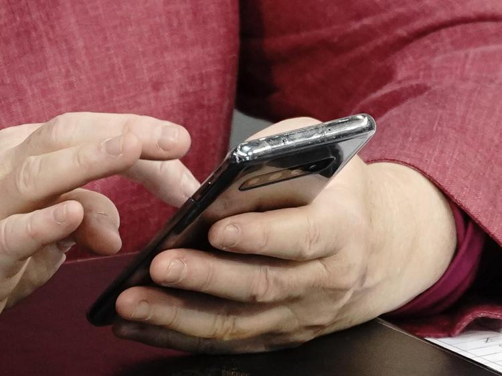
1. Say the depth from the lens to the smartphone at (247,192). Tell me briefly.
Approximately 18.2 in.
